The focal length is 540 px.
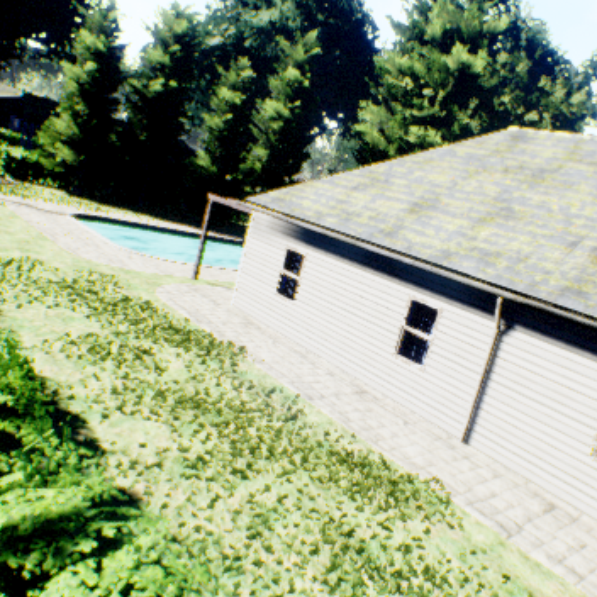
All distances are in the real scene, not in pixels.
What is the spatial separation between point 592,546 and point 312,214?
10689 millimetres

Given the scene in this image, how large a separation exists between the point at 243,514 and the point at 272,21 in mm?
48115

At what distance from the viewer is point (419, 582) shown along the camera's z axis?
6.47 metres

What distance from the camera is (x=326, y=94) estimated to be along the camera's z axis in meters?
57.3

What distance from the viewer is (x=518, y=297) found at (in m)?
9.99

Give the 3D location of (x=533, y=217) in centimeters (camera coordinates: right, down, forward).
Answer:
(552, -190, 1206)

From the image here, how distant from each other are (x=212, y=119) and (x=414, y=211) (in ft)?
102

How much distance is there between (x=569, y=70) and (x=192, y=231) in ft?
176

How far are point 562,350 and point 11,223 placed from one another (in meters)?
21.1

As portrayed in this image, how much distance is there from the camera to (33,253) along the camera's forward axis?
18.8 metres

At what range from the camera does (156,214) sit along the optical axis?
39.4 meters

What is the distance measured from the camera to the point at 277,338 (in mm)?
15800

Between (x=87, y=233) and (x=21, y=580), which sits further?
(x=87, y=233)

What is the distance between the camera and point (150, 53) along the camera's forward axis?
125 feet

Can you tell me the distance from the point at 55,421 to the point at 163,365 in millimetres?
3301

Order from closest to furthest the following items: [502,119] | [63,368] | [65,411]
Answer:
[65,411] → [63,368] → [502,119]

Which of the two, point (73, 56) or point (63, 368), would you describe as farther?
point (73, 56)

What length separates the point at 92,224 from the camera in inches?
1220

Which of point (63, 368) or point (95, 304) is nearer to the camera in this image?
point (63, 368)

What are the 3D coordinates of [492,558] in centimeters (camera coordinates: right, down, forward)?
(274, 366, 727)

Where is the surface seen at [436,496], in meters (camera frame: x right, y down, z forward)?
(2.29, 3.24, 8.62)

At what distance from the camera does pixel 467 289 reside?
37.5 ft

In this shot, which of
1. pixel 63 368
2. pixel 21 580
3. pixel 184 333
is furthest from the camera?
pixel 184 333
